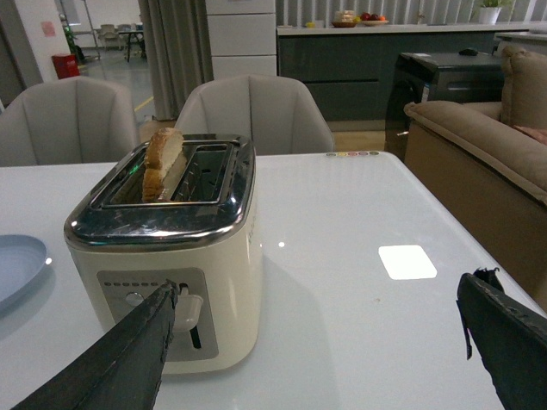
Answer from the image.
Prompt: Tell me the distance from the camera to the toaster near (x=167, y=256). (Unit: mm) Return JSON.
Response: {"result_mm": 254}

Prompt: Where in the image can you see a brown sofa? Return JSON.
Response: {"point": [481, 153]}

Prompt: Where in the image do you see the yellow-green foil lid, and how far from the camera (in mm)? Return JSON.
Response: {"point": null, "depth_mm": null}

